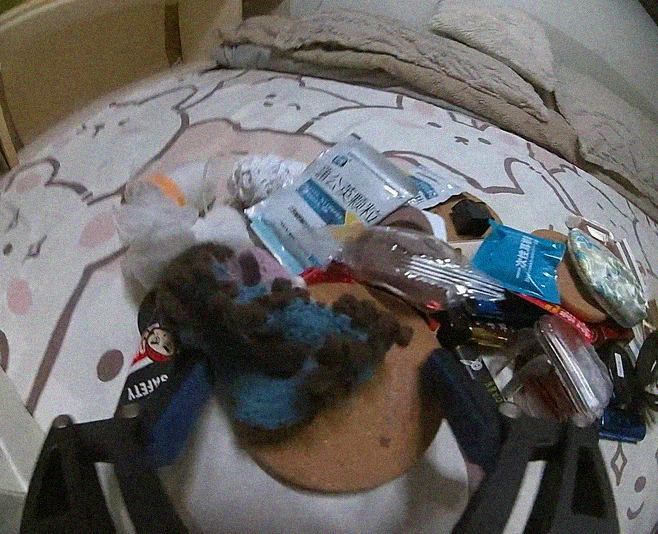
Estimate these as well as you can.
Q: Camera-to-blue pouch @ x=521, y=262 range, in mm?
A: About 150 millimetres
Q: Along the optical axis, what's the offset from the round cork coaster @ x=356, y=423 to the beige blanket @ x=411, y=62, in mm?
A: About 375 millimetres
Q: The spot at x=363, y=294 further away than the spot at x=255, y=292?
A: Yes
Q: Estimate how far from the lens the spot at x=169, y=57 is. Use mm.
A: About 616 millimetres
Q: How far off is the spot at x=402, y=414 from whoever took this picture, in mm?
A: About 97 millimetres
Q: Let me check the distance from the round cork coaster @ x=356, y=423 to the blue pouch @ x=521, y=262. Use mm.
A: About 139 millimetres
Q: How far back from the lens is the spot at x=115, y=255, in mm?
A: About 159 millimetres
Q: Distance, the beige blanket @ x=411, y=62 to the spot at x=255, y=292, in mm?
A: About 628 millimetres
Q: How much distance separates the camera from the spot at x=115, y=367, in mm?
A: About 109 millimetres
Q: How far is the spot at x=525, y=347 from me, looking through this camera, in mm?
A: About 125 millimetres
